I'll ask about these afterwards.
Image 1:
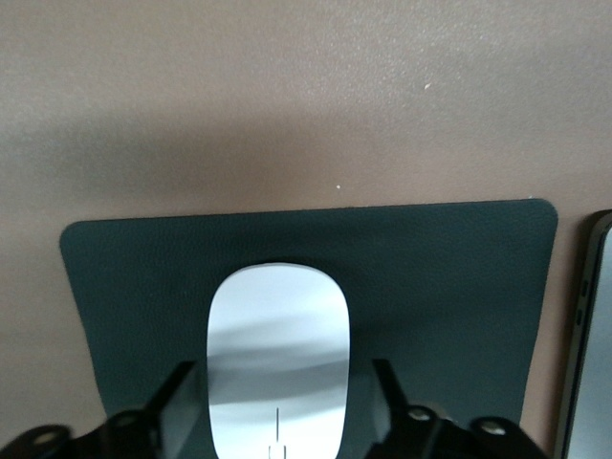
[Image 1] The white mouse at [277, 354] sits 15.0 centimeters from the camera.
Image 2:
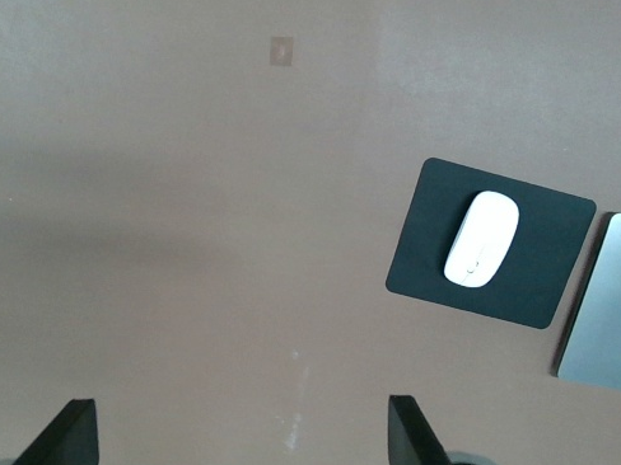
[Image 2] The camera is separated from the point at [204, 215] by 55.4 centimeters.
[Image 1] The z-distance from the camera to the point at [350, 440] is 19.3 centimeters.
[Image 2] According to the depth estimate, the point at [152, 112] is 52.4 centimeters from the camera.
